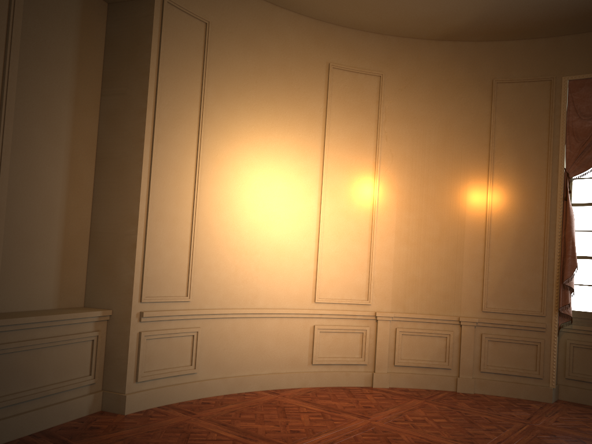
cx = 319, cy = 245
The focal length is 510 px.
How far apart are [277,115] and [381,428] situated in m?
3.45

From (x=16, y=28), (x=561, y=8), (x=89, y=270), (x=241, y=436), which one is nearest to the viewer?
(x=16, y=28)

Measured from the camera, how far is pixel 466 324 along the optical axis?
6083mm

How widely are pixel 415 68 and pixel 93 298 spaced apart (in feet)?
14.8

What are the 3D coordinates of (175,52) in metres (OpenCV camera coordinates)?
(-1.36, -1.82, 4.84)

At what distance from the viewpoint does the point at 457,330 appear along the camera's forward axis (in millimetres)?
6161

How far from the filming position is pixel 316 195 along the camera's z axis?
5.96m

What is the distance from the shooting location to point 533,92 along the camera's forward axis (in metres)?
6.11

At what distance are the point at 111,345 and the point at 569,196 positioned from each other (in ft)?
17.3

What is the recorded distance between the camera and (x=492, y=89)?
624 cm

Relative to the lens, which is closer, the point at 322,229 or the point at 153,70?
the point at 153,70

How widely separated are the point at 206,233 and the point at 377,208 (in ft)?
7.00

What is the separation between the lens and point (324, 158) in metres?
5.98

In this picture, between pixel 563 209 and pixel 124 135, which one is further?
pixel 563 209

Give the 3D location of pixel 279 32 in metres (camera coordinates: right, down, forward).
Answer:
(-0.45, -2.39, 5.74)

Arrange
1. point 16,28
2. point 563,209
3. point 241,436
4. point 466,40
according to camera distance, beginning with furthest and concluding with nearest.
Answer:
point 466,40
point 563,209
point 241,436
point 16,28

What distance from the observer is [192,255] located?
504cm

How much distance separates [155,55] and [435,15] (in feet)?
10.2

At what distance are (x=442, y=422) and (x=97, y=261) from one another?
351 cm

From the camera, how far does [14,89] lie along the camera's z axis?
3316 millimetres

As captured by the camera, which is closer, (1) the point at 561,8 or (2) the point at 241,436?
(2) the point at 241,436

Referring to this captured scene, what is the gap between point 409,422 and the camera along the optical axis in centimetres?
474

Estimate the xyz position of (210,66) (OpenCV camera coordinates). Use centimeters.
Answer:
(-110, -181, 517)
